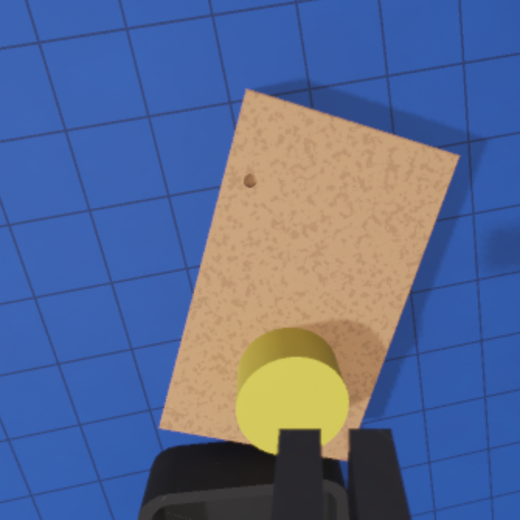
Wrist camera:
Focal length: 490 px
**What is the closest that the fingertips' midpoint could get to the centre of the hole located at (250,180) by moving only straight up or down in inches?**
1.8 inches

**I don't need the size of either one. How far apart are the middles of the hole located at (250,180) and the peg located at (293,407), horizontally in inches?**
2.8 inches

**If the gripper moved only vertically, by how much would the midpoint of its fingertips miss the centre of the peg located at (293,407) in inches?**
1.0 inches

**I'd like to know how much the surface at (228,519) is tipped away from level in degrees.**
0 deg

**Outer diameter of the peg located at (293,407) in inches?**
1.4 inches

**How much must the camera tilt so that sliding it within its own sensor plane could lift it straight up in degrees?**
72 deg

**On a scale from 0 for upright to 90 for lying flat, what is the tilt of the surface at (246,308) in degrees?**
90 deg

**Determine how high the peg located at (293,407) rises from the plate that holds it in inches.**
0.8 inches

